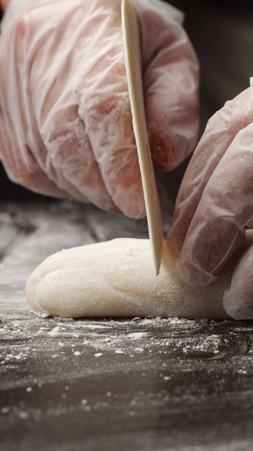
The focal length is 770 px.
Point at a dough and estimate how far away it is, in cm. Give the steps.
Location: (120, 285)
Edge pixels: (30, 277), (223, 292)
Span in pixels = √((223 − 30)² + (292 − 277)²) = 194 px
Physical span ≈ 9.5 cm
Distance from the camera = focal length × physical span / span in pixels = 770 × 9.5 / 194 = 37.7 cm
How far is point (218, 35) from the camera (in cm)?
48.6
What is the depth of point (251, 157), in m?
0.343
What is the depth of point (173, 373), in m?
0.305
